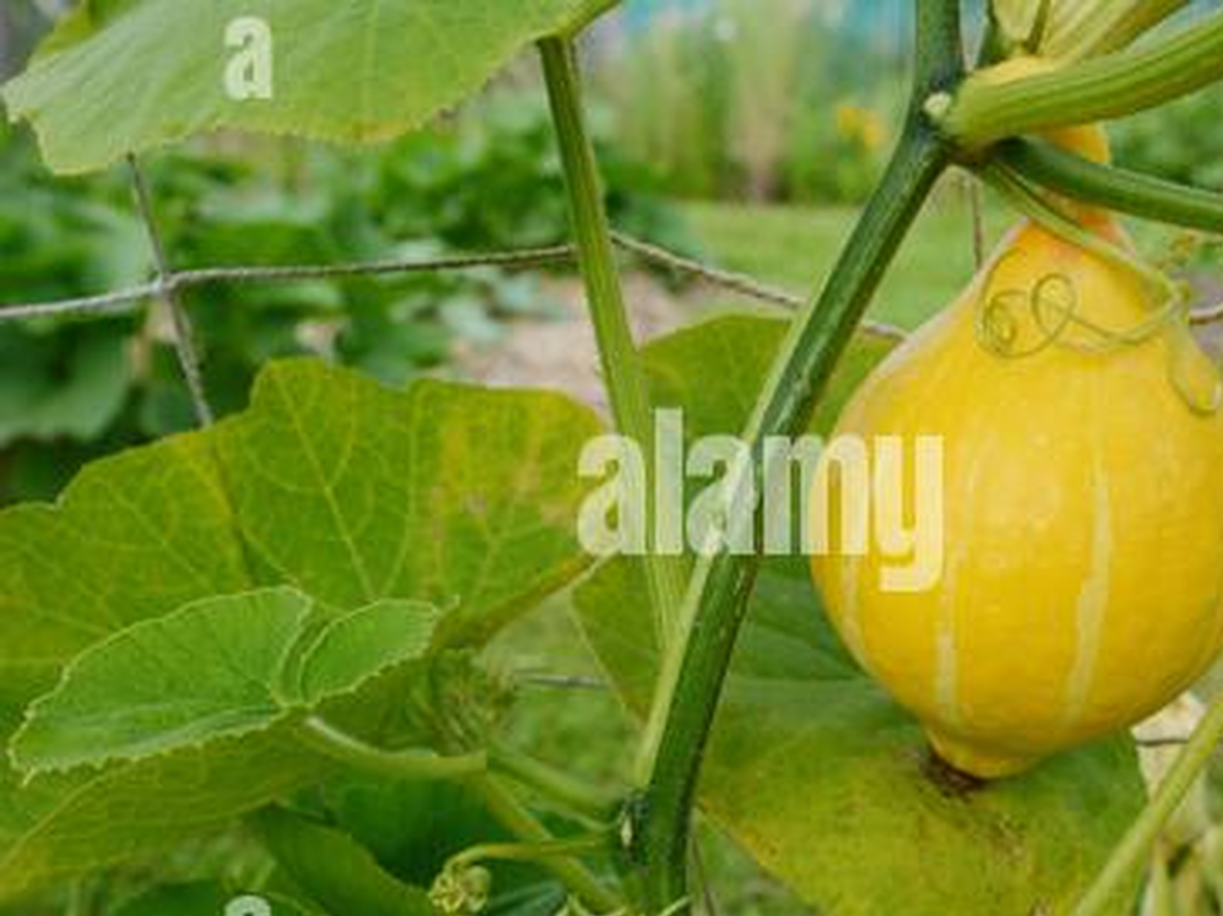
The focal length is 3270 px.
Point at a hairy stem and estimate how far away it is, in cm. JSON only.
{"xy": [606, 309], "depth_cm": 90.1}
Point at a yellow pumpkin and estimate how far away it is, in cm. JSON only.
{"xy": [1049, 508], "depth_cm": 84.0}
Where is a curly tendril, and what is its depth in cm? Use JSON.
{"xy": [1062, 295], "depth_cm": 85.5}
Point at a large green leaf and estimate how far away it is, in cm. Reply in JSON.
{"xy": [856, 745], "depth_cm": 94.9}
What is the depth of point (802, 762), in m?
0.943
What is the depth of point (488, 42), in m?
0.788
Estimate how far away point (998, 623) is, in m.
0.851
